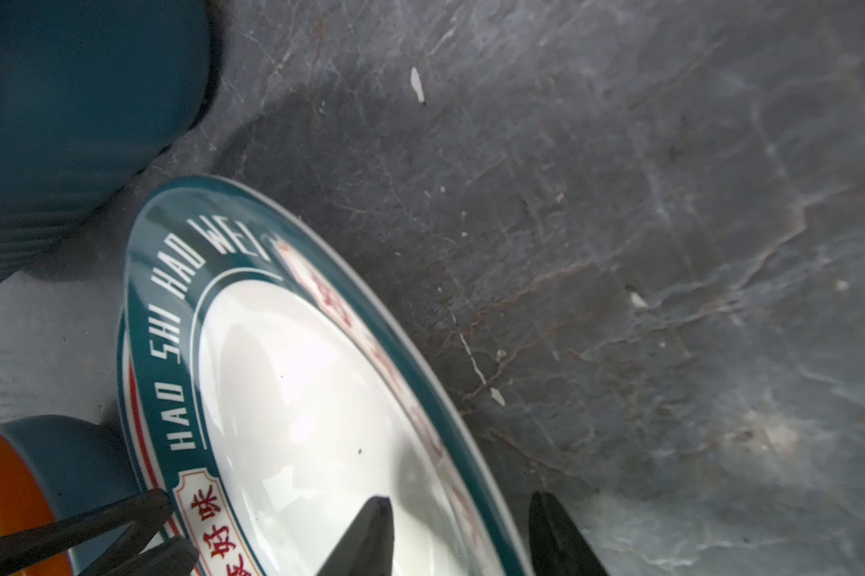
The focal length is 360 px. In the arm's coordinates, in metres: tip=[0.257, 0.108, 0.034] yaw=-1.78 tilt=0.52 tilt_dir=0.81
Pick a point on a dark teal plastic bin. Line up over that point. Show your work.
Dark teal plastic bin: at (82, 69)
Going straight down, the gripper lands at: (490, 455)
Offset right in the image ≈ -0.102 m
Offset up in the image ≈ 0.108 m
Image right, in the arm's axes = (cos(yaw), sin(yaw)) = (cos(-1.78), sin(-1.78)) = (-0.208, -0.978)
Image up, in the arm's axes = (-sin(yaw), cos(yaw)) = (0.978, -0.208)
Move = offset right × image right + offset up × image up = -0.102 × (-0.208, -0.978) + 0.108 × (0.978, -0.208) = (0.127, 0.077) m
New position = tip + move = (0.257, 0.108) + (0.127, 0.077) = (0.384, 0.185) m
Length of the move = √(0.127² + 0.077²) = 0.149 m
Lined up to begin with (within 0.02 m)? 0.149 ≥ 0.02, so no
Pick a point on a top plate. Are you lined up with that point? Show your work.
Top plate: at (289, 412)
Going straight down, the gripper lands at: (490, 455)
Offset right in the image ≈ -0.077 m
Offset up in the image ≈ 0.003 m
Image right, in the arm's axes = (cos(yaw), sin(yaw)) = (cos(-1.78), sin(-1.78)) = (-0.208, -0.978)
Image up, in the arm's axes = (-sin(yaw), cos(yaw)) = (0.978, -0.208)
Move = offset right × image right + offset up × image up = -0.077 × (-0.208, -0.978) + 0.003 × (0.978, -0.208) = (0.019, 0.075) m
New position = tip + move = (0.257, 0.108) + (0.019, 0.075) = (0.276, 0.183) m
Length of the move = √(0.019² + 0.075²) = 0.077 m
Lined up (within 0.02 m)? 0.077 ≥ 0.02, so no
